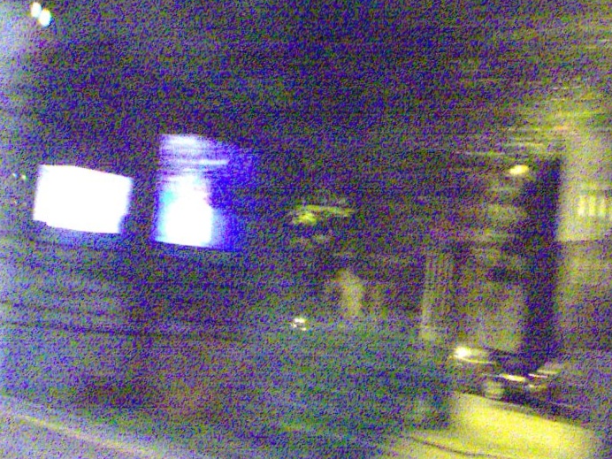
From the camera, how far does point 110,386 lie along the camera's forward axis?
9.16 m

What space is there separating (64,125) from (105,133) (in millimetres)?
461

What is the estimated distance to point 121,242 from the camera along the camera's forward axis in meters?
9.65

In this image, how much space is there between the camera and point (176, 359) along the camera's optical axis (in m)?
9.63

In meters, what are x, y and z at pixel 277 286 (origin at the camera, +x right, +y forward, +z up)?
(-0.23, 7.15, -0.46)

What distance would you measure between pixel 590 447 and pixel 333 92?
417 centimetres

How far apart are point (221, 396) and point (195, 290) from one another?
122cm

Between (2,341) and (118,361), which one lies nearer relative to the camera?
(2,341)

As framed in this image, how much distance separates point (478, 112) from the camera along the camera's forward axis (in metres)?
7.69

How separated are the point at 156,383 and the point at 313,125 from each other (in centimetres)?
379

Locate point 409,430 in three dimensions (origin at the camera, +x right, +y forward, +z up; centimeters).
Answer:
(77, 632, -143)

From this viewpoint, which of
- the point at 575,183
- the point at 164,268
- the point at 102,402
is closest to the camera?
the point at 102,402

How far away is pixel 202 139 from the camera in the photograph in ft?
33.7

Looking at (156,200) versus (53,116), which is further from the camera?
(156,200)

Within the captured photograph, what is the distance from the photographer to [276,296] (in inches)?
294

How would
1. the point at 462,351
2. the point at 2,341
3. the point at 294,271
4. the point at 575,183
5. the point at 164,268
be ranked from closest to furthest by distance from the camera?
the point at 294,271 → the point at 2,341 → the point at 164,268 → the point at 462,351 → the point at 575,183

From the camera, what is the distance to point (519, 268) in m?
37.5

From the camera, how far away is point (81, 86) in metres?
9.38

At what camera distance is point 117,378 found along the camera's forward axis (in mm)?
9194

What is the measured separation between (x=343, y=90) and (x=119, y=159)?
3.79 metres

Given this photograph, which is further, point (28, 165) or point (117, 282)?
point (117, 282)

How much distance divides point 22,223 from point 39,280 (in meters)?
0.57

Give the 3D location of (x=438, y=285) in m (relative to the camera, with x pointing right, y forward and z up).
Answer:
(2.20, 14.40, -0.90)
